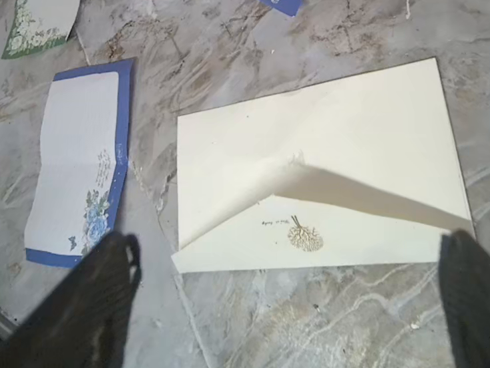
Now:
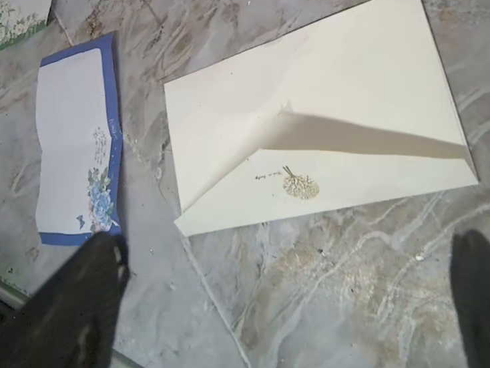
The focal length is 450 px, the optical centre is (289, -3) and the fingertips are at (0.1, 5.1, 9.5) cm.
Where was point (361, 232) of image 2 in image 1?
[359, 292]
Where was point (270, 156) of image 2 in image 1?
[280, 203]
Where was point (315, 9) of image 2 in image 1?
[337, 67]
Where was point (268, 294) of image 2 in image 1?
[258, 344]
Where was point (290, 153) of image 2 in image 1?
[299, 203]
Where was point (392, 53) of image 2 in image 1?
[406, 121]
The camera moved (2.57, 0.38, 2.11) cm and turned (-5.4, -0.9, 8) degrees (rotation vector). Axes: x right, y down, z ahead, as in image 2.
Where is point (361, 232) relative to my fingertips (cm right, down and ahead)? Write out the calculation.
Match in image 1: (359, 292)
Lens distortion: small, but non-square pixels can throw off triangulation
Depth: about 27.4 cm
Right of the camera: about 4.4 cm
Down from the camera: about 13.3 cm
Offset = (right, down, depth) - fingertips = (4.4, 13.3, 27.4) - (0.1, 5.1, 9.5) = (4.3, 8.2, 17.9) cm
Between the fingers? no
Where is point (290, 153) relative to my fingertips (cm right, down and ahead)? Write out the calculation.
Match in image 1: (299, 203)
Lens distortion: small
Corrected for the turn = (299, 203) rotated by (5.4, 0.9, -8) degrees = (330, 150)
Parallax in x = 330 - 290 = 40 px
Pixels from centre = 330 - 289 = 41 px
Depth = (focal length * move right - pixels from centre * move ahead) / parallax = (450 * 2.57 - 41 * 2.11) / 40 = (1156.5 - 86.51) / 40 = 1069.99 / 40 = 26.7 cm
Right of the camera: about 0.1 cm
Down from the camera: about 8.7 cm
Offset = (right, down, depth) - fingertips = (0.1, 8.7, 26.7) - (0.1, 5.1, 9.5) = (0.0, 3.6, 17.2) cm
Between the fingers? no
